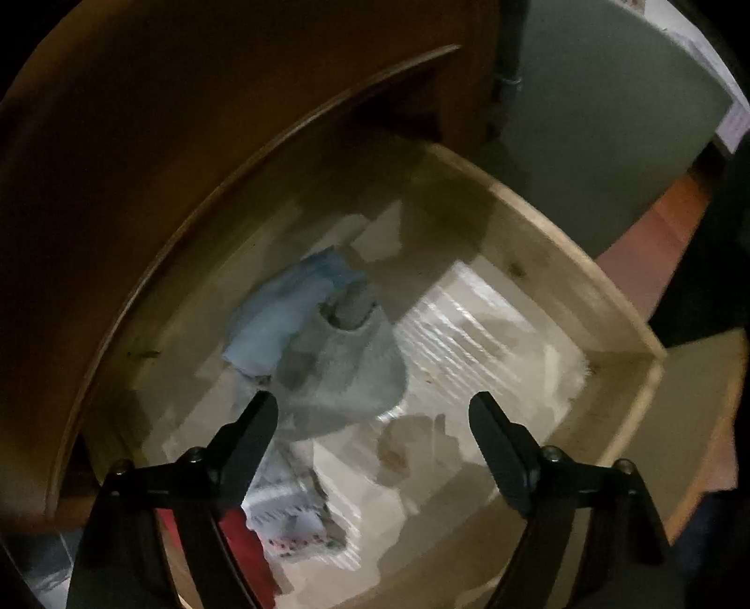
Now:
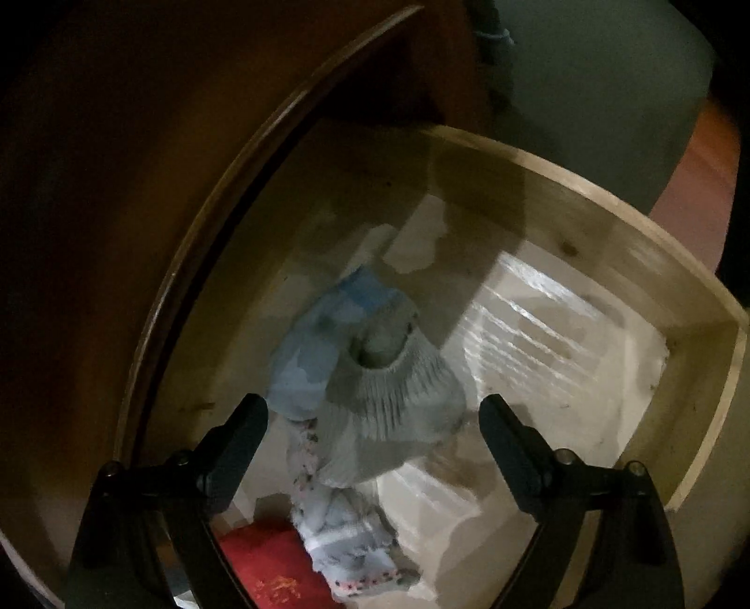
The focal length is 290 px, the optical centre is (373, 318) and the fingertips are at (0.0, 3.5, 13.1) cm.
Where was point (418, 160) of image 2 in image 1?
[406, 168]
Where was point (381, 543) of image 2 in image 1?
[313, 505]
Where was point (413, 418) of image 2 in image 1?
[359, 384]
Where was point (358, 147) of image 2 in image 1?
[357, 147]
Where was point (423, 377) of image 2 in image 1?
[374, 350]
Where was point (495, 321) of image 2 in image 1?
[441, 317]
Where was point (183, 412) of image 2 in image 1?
[128, 358]
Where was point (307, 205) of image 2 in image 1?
[293, 185]
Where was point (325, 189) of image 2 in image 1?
[311, 172]
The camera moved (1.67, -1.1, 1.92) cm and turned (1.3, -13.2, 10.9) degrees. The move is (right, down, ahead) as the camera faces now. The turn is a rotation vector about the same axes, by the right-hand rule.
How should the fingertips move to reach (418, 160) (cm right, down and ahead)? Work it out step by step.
Match in image 1: (406, 168)
Lens distortion: too large to triangulate
Depth by eye ≈ 15.9 cm
Right of the camera ≈ 2.8 cm
Down from the camera ≈ -9.9 cm
Offset = (right, down, depth) - fingertips = (2.8, -9.9, 15.9) - (0.0, 3.5, 13.1) = (2.8, -13.4, 2.8) cm
Between the fingers? no
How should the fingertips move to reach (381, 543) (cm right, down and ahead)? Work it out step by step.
Match in image 1: (313, 505)
Lens distortion: too large to triangulate
Depth by eye ≈ 14.4 cm
Right of the camera ≈ 0.5 cm
Down from the camera ≈ 14.4 cm
Offset = (right, down, depth) - fingertips = (0.5, 14.4, 14.4) - (0.0, 3.5, 13.1) = (0.5, 10.9, 1.3) cm
Between the fingers? no
